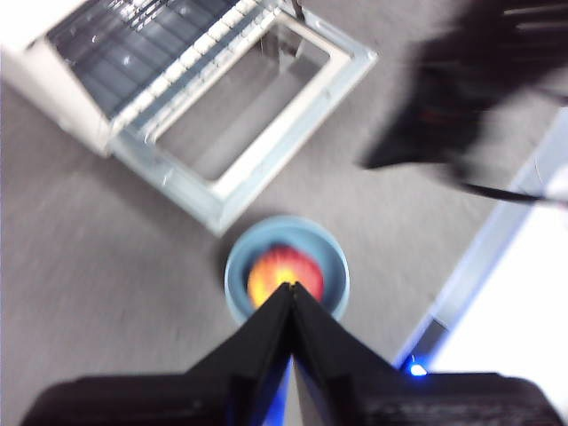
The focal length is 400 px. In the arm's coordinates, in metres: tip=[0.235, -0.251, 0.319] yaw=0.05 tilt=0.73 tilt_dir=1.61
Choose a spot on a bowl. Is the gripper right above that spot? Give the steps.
Bowl: pixel (237, 267)
Spot straight below the gripper: (287, 348)
Offset right in the picture ~ -0.051 m
Offset up in the picture ~ 0.075 m
Picture right, in the arm's axes = (cos(yaw), sin(yaw)) = (cos(0.05), sin(0.05)) = (0.999, 0.050)
Picture up, in the arm's axes = (-sin(yaw), cos(yaw)) = (-0.050, 0.999)
Move = offset right * picture right + offset up * picture up = -0.051 * (0.999, 0.050) + 0.075 * (-0.050, 0.999) = (-0.055, 0.072) m
Goal = tip + move = (0.235, -0.251) + (-0.055, 0.072) = (0.180, -0.179) m
Length of the move = sqrt((-0.055)**2 + 0.072**2) = 0.091 m
Lined up (within 0.02 m)? 0.091 >= 0.02, so no
